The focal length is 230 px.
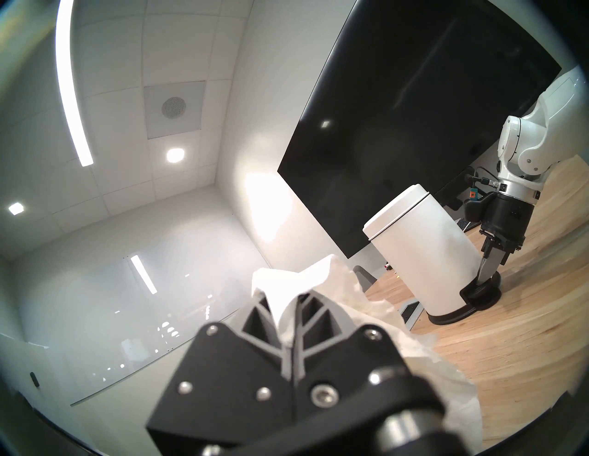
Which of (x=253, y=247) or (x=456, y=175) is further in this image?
(x=253, y=247)

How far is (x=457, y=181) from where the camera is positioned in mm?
958

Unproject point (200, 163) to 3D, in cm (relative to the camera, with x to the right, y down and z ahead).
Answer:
(-122.0, -82.7, 285.7)

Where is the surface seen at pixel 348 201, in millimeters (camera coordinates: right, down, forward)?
(371, -164, 1486)

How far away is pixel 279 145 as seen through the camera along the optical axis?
198.5cm

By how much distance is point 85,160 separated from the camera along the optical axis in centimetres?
169.0

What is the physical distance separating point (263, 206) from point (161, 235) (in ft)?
4.503

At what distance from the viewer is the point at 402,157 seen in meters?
1.111

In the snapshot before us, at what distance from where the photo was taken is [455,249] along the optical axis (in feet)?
1.287

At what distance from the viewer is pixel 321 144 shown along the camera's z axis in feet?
4.815

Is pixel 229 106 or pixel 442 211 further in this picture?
pixel 229 106

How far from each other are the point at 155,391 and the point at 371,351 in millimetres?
2751

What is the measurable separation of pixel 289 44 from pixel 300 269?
2083 mm

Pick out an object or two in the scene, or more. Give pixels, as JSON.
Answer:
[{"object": "tissue", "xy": [366, 318]}]

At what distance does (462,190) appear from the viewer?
3.134ft

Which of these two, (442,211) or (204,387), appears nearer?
(204,387)

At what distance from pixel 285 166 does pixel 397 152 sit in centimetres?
91.9

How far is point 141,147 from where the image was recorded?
6.972 ft
